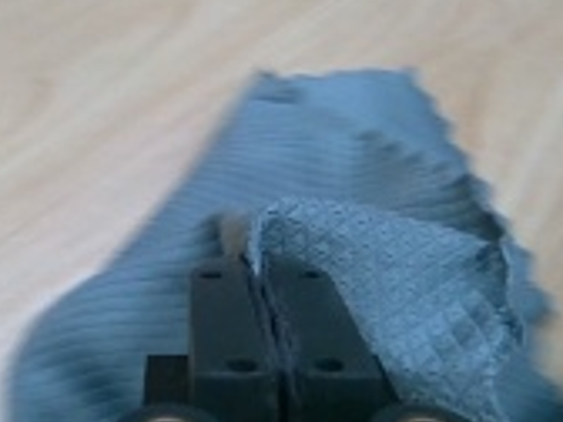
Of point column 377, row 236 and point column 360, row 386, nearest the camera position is point column 360, row 386.
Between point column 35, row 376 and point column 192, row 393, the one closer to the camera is point column 192, row 393.
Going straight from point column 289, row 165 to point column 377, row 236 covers 6 cm.
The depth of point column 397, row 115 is 24 cm.
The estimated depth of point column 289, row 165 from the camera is 22 cm.
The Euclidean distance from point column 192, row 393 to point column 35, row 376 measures 10 cm.
